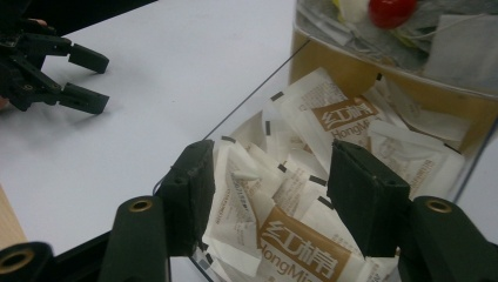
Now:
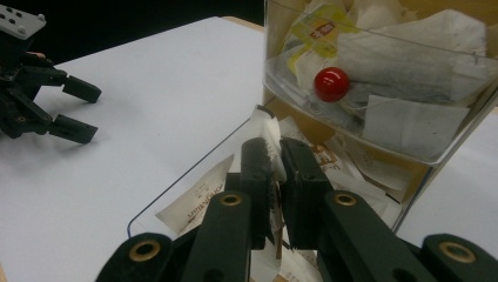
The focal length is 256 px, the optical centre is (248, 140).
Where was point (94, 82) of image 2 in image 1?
[100, 51]
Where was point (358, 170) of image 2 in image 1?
[404, 123]
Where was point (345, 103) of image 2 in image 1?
[405, 32]
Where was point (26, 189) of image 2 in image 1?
[42, 163]
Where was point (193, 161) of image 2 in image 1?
[212, 127]
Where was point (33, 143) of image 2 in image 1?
[44, 117]
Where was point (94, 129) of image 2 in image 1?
[105, 98]
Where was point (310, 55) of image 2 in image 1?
out of view
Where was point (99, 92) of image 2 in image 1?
[106, 60]
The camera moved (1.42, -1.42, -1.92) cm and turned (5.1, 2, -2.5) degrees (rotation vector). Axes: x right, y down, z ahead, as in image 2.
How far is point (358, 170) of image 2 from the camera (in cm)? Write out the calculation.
Same point in image 1: (404, 123)
Lens distortion: small
With the camera's turn undone = (404, 123) rotated by (-5.1, -2, 2.5) degrees = (392, 152)
Shift in x = 392 - 358 = 34 px
Pixels from centre = 392 - 248 = 144 px
Depth = (focal length × move right - pixels from centre × move ahead) / shift = (256 × 1.42 - 144 × (-1.92)) / 34 = (363.52 - (-276.48)) / 34 = 640 / 34 = 18.8 cm
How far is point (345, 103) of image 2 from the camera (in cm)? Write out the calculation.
Same point in image 1: (405, 32)
Lens distortion: small
With the camera's turn undone = (405, 32) rotated by (-5.1, -2, 2.5) degrees = (392, 66)
Shift in x = 392 - 345 = 47 px
Pixels from centre = 392 - 248 = 144 px
Depth = (focal length × move right - pixels from centre × move ahead) / shift = (256 × 1.42 - 144 × (-1.92)) / 47 = (363.52 - (-276.48)) / 47 = 640 / 47 = 13.6 cm
